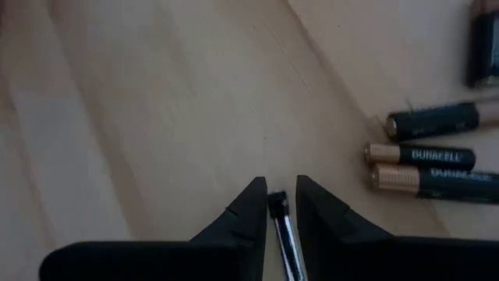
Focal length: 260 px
[request] how much do i slide the jaws over and up or down so they're lined up on the slim battery at (282, 226)
[reply] Right 4 millimeters, down 25 millimeters
